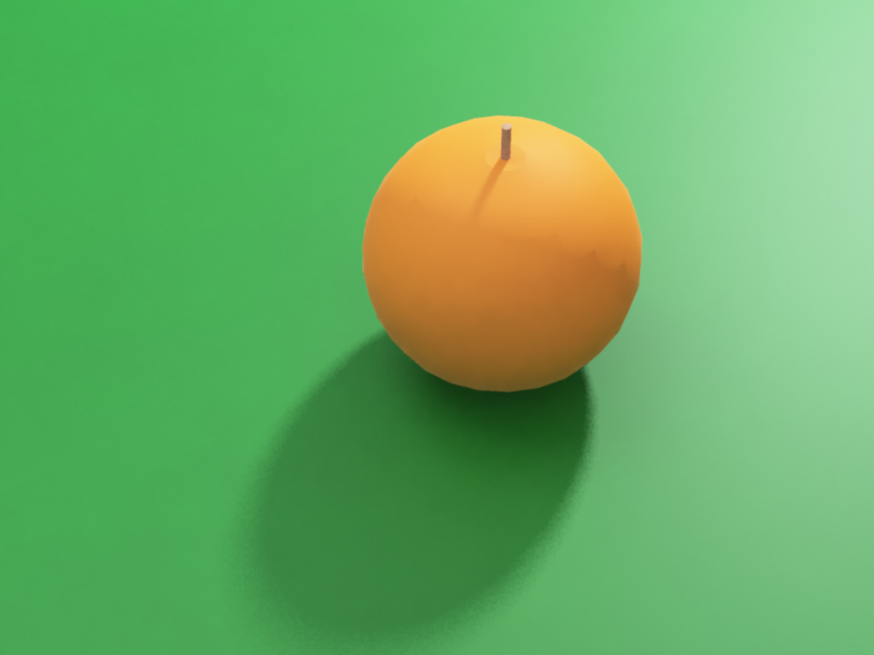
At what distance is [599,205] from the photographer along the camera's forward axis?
0.631 metres

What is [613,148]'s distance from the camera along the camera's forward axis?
73.5cm

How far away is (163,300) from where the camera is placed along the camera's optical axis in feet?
2.261

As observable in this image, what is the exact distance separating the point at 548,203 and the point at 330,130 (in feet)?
0.438

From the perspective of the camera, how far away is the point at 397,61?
30.04 inches

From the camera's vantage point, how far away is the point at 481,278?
0.619 meters

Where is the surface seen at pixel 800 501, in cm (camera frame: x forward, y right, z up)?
(64.0, 9.3, -4.4)

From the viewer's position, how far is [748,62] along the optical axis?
2.507ft

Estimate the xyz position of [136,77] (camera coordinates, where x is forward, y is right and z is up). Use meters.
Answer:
(0.757, -0.091, 0.076)

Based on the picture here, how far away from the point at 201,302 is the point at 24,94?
0.348 ft

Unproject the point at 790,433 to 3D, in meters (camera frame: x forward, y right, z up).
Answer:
(0.656, 0.093, -0.028)

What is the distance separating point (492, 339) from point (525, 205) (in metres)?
0.034

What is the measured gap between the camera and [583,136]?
2.426ft

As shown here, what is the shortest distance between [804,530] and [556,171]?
0.361ft

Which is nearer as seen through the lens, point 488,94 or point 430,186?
point 430,186

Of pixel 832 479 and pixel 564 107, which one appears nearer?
pixel 832 479

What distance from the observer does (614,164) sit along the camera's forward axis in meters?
0.731

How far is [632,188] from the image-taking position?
723 mm

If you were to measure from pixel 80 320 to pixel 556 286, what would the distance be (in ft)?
0.463
